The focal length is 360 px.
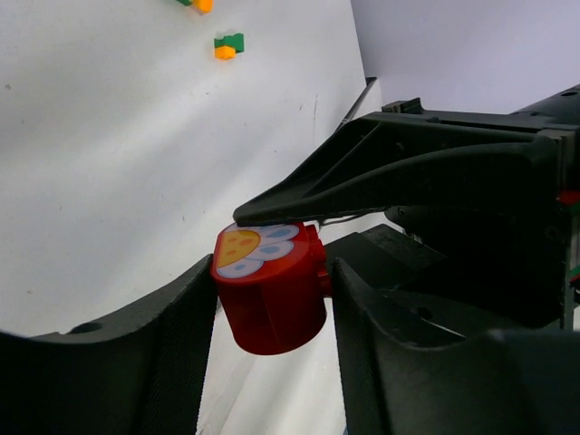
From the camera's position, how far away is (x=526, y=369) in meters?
0.03

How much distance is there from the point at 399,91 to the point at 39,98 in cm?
71.2

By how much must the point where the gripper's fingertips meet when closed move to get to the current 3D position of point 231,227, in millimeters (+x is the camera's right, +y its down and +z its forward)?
(-20, -14, 13)

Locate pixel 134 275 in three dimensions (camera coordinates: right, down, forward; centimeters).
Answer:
(-14.2, 5.1, 32.5)

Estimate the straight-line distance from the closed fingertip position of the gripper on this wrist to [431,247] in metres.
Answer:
0.08

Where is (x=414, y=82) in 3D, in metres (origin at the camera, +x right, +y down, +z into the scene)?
(0.270, -0.296, 0.757)

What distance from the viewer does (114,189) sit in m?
0.30

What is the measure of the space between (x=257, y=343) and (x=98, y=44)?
0.907ft

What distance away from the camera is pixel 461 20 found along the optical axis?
63.7 centimetres

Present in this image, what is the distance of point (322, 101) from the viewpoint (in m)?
0.59

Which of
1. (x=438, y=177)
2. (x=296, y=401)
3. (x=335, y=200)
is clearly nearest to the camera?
(x=438, y=177)

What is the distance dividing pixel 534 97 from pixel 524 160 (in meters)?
0.75

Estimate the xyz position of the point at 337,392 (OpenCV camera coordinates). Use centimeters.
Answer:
(0.9, 3.1, 6.3)

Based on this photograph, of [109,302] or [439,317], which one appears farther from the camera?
[109,302]

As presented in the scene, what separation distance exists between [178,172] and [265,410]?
403mm

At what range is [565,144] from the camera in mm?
99

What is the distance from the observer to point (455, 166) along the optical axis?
107mm

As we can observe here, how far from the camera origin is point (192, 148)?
1.213 feet

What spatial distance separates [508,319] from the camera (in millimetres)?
119

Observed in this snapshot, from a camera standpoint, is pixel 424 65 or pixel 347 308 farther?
pixel 424 65

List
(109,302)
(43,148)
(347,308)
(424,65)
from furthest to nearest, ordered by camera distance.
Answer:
(424,65)
(109,302)
(43,148)
(347,308)

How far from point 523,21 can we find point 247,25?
1.619 feet

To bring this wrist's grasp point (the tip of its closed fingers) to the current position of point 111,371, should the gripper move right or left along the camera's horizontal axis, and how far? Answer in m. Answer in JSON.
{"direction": "left", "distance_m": 0.019}

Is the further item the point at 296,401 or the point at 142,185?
the point at 296,401

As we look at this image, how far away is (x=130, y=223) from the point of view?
0.32 metres

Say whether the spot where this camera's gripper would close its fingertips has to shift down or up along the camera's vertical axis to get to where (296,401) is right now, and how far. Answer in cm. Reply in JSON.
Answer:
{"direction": "down", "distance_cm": 30.6}

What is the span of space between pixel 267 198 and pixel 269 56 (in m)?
0.37
